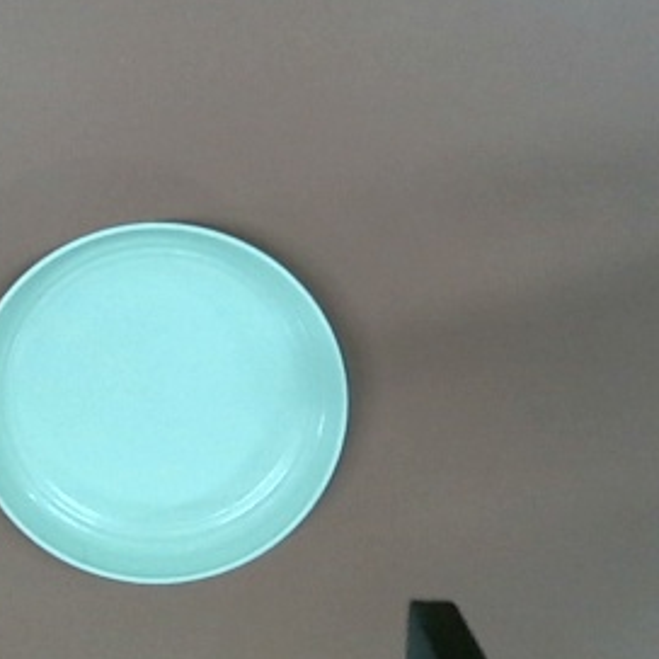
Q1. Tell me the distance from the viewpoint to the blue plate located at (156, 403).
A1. 0.510 m

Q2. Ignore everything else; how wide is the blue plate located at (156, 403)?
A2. 0.198 m

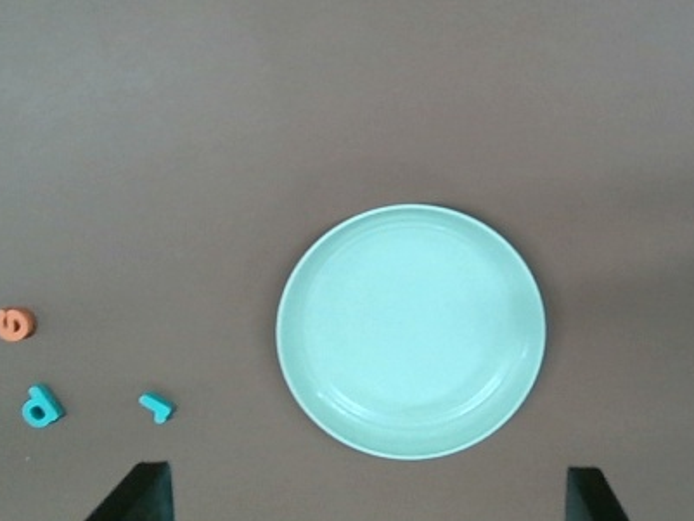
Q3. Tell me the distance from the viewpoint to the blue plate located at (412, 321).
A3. 0.515 m

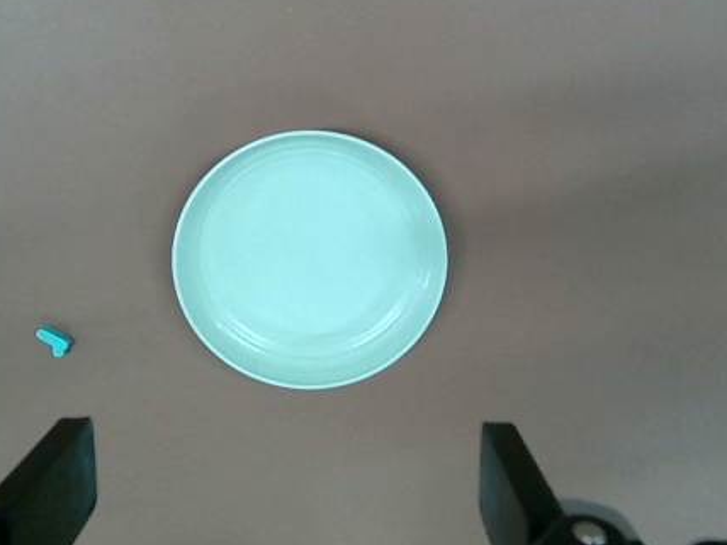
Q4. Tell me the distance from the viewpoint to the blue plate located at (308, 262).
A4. 0.496 m

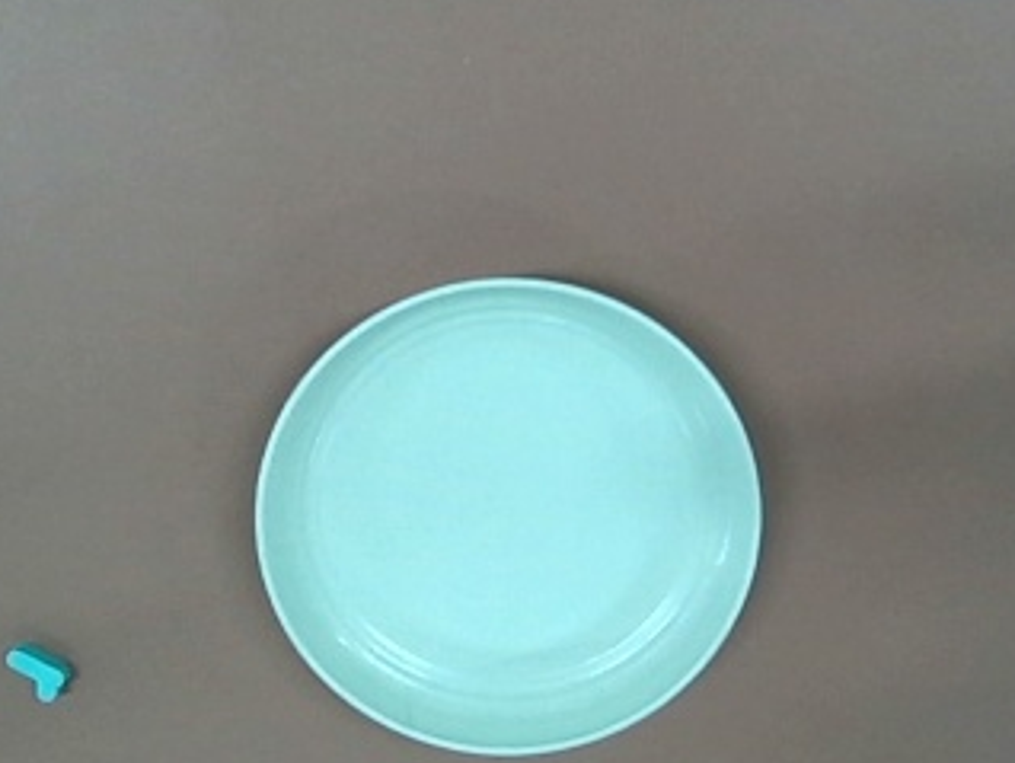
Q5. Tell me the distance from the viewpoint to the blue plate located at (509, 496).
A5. 0.505 m

